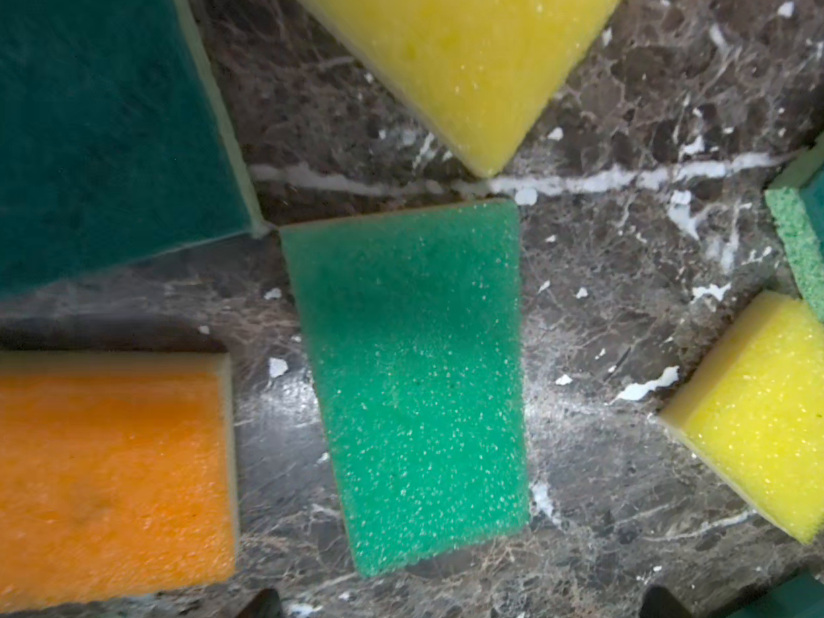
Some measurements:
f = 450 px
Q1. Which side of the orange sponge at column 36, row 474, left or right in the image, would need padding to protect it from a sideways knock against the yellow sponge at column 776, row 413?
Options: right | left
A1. right

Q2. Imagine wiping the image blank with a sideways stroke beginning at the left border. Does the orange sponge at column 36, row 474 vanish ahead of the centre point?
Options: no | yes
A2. yes

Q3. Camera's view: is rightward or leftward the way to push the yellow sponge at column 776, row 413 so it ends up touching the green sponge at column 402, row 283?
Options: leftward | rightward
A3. leftward

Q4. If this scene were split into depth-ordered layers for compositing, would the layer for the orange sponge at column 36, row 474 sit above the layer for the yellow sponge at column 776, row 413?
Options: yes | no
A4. yes

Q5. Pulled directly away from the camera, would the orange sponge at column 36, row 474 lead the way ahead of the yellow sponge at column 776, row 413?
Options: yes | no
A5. no

